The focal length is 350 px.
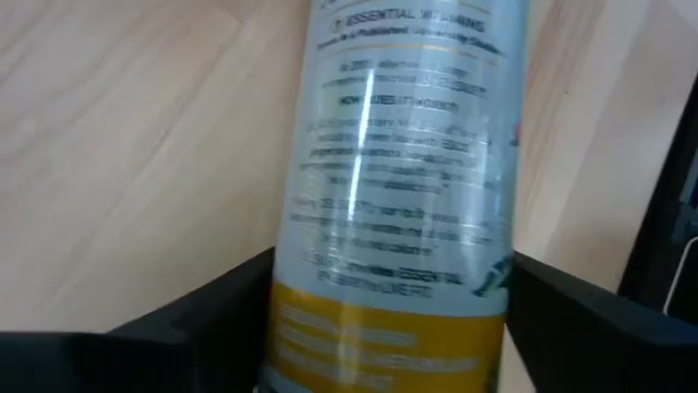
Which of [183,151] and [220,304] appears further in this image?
[183,151]

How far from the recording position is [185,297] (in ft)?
0.237

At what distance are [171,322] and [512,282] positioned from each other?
0.078m

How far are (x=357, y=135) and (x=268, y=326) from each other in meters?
0.048

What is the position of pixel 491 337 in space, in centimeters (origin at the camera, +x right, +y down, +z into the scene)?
(3.0, 3.0, 7.7)

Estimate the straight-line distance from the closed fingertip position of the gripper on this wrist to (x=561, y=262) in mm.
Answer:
81

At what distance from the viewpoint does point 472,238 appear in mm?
76

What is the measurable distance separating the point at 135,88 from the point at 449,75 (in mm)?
83

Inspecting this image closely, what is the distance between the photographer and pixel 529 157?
0.449ft

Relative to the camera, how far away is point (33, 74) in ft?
0.293

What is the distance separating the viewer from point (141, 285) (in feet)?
0.315

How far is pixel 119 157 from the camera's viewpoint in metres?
0.095

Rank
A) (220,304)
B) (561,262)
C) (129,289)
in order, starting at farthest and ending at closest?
1. (561,262)
2. (129,289)
3. (220,304)

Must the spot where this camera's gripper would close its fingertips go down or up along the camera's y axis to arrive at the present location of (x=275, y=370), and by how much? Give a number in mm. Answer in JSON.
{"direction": "down", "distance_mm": 18}

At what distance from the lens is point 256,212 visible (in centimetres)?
10.5

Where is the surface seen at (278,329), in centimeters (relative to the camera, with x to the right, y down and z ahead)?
(-1.7, 2.9, 7.9)

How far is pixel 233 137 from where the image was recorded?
4.09 inches

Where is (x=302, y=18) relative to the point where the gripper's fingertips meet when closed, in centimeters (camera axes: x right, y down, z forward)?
(-2.6, -7.6, 0.1)

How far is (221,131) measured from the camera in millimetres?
103

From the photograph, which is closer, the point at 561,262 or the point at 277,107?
the point at 277,107

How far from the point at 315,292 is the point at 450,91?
52 mm

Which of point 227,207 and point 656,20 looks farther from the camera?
point 656,20

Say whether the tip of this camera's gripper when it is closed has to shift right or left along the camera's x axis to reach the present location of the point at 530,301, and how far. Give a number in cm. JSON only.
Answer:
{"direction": "right", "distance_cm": 3.3}

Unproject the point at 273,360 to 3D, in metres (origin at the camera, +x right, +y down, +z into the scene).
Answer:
(-0.018, 0.036, 0.079)

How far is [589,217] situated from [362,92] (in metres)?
0.123

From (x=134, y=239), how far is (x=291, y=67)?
0.067m

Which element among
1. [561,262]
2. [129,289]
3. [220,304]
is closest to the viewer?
[220,304]
